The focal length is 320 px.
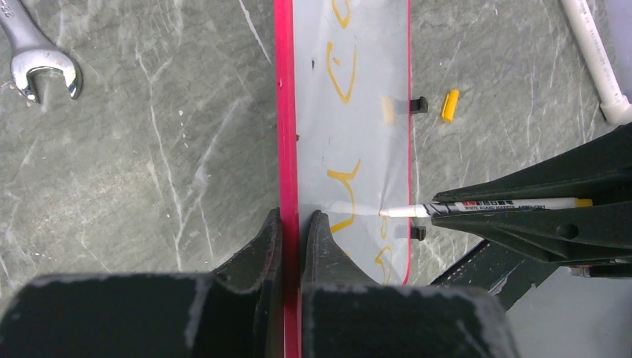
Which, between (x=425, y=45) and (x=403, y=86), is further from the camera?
(x=425, y=45)

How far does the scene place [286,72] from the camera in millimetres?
123

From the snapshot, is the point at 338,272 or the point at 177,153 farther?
the point at 177,153

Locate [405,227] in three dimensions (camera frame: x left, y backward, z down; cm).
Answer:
(-9.3, -33.1, 4.8)

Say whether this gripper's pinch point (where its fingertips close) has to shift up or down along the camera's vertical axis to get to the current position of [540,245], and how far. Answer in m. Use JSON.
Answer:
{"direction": "down", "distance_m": 0.022}

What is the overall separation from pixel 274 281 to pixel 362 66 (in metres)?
0.17

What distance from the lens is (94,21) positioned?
263 millimetres

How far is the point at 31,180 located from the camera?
0.25 metres

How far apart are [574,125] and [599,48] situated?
0.400ft

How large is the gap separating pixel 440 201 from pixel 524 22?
1.345 feet

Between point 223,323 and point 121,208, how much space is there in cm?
28.6

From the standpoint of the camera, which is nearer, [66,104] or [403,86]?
[66,104]

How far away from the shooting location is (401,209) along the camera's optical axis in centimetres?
24.4

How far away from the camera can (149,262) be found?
0.29 m

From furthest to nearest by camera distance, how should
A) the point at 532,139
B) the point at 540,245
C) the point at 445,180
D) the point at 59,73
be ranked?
the point at 532,139, the point at 445,180, the point at 59,73, the point at 540,245

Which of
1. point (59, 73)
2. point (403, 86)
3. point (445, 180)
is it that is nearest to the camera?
point (59, 73)

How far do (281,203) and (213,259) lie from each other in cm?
21.5

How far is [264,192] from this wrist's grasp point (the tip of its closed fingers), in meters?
0.19

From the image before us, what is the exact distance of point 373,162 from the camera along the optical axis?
0.751ft

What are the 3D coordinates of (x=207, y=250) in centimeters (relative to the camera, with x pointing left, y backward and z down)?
(10.4, -31.0, 6.8)

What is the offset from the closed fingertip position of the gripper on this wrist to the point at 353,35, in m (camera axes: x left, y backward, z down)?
(-0.029, -0.045, -0.106)

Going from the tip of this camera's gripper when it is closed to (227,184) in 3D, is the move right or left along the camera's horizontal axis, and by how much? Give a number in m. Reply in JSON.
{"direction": "left", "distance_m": 0.079}

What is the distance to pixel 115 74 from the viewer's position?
0.27 m

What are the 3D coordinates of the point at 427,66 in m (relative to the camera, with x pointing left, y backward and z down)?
(-0.141, -0.402, -0.144)

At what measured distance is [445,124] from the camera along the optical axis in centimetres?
41.9

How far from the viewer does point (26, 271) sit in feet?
0.84

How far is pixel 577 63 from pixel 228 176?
587 millimetres
